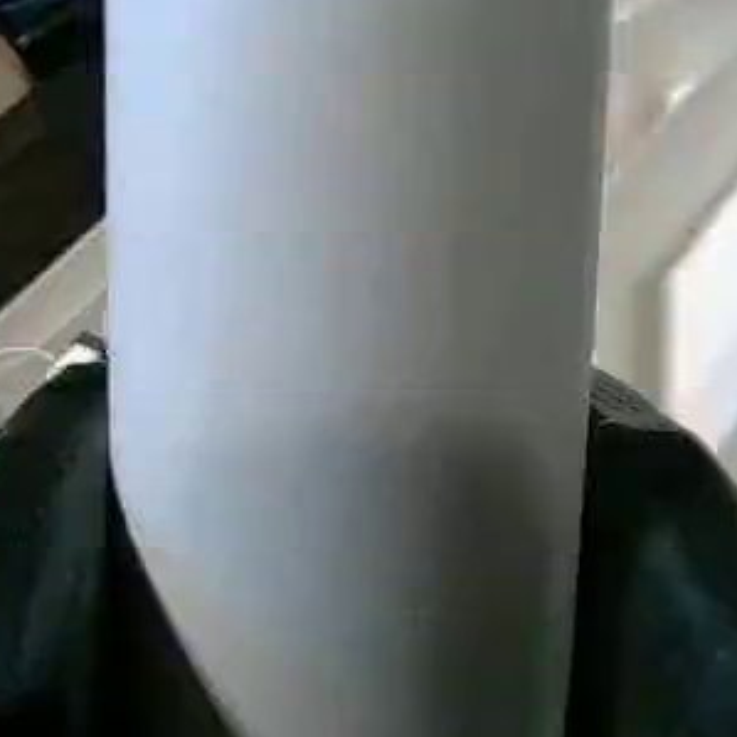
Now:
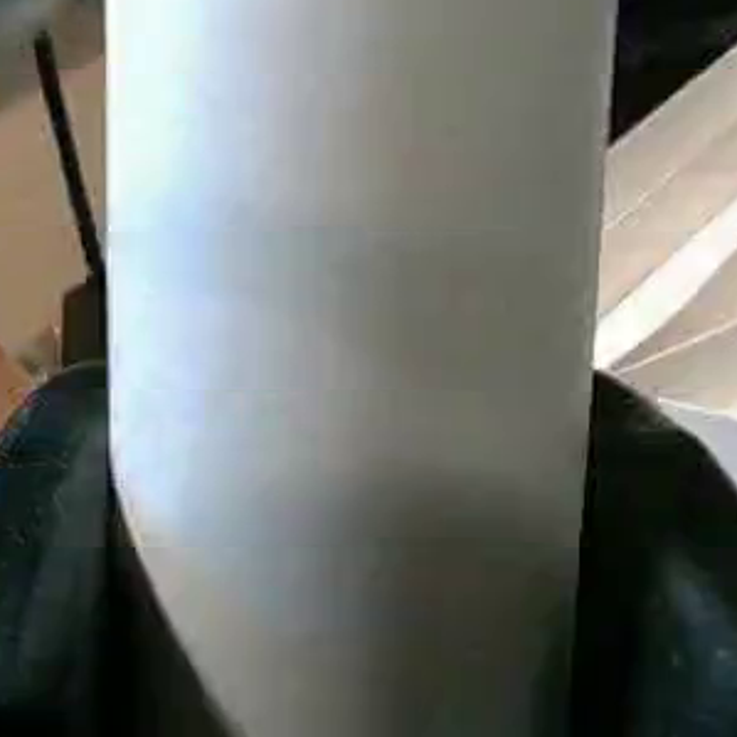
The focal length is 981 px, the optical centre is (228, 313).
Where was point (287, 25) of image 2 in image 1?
moved
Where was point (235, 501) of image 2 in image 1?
moved
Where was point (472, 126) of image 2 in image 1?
moved
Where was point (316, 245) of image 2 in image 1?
moved
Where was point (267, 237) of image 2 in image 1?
moved
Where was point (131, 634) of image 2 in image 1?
on the gripper
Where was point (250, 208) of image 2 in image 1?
moved
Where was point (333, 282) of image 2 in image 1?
moved
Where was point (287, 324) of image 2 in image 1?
moved
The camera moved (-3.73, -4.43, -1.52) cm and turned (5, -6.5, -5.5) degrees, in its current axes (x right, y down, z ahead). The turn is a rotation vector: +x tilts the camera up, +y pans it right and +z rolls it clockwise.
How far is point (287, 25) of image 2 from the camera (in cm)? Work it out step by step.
Match in image 1: it moved, so can't triangulate
Estimated depth ≈ 6.2 cm
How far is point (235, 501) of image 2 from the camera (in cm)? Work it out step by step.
Match in image 1: it moved, so can't triangulate
Estimated depth ≈ 7.0 cm
